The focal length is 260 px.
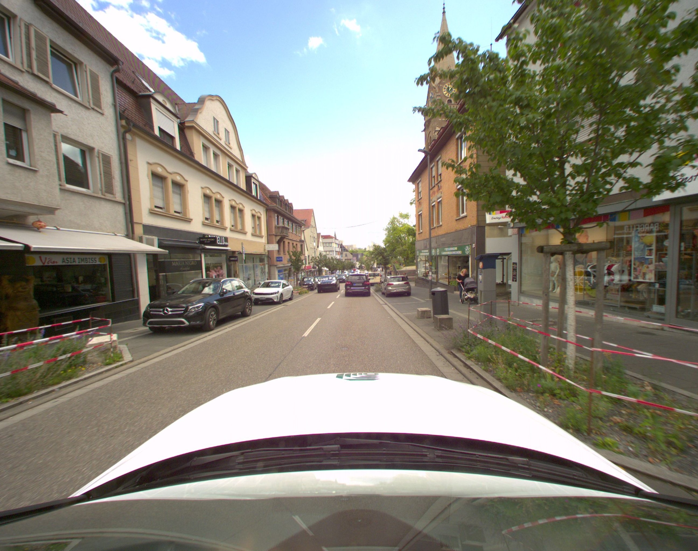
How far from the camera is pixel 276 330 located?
7831 mm

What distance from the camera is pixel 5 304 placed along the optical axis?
257 inches

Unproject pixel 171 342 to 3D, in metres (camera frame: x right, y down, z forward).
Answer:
(-4.74, 1.77, 6.80)

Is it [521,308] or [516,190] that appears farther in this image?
[521,308]

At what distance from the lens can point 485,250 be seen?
13808 mm

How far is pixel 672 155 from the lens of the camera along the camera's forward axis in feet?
8.45

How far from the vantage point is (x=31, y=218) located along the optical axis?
24.1 feet

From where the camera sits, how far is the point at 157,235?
12.2 metres

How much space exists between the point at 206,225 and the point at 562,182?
687 inches

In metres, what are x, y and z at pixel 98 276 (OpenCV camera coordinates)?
(-9.28, 0.08, 9.50)

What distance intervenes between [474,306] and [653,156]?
3.30 meters

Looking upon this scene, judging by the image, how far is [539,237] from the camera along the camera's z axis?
9986 millimetres

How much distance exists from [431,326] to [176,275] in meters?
15.4

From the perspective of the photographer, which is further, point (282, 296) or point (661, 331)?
point (282, 296)

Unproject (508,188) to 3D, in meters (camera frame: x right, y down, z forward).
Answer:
(2.17, -1.19, 3.67)

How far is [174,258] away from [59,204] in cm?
710

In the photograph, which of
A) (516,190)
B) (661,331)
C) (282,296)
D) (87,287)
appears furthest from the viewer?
(282,296)

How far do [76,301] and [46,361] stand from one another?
29.2ft

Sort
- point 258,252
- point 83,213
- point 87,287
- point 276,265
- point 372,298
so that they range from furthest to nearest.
point 276,265 → point 258,252 → point 372,298 → point 87,287 → point 83,213

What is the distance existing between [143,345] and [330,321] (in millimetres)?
5122

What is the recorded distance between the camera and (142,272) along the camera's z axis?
36.8 feet

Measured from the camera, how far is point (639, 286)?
6823 millimetres

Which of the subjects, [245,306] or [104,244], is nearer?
[104,244]
